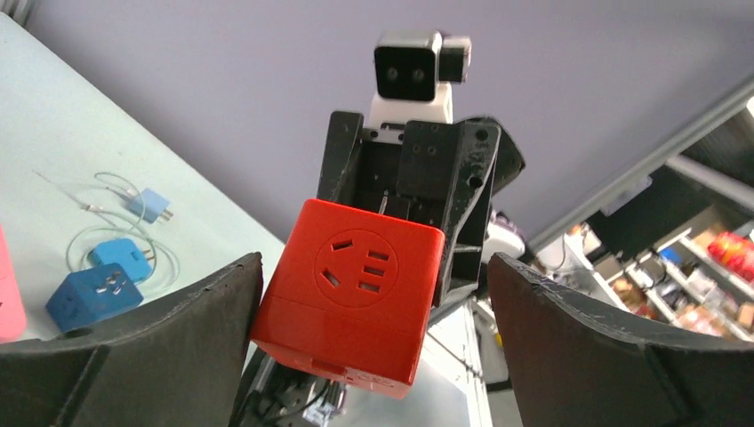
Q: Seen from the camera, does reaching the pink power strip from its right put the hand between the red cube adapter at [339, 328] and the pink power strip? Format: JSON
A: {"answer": "yes"}
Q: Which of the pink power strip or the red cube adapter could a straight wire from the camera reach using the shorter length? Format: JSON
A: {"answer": "the red cube adapter"}
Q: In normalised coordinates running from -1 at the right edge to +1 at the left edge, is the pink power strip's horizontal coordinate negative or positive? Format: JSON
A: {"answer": "positive"}
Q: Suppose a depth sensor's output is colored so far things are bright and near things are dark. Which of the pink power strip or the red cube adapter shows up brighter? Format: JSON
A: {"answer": "the pink power strip"}
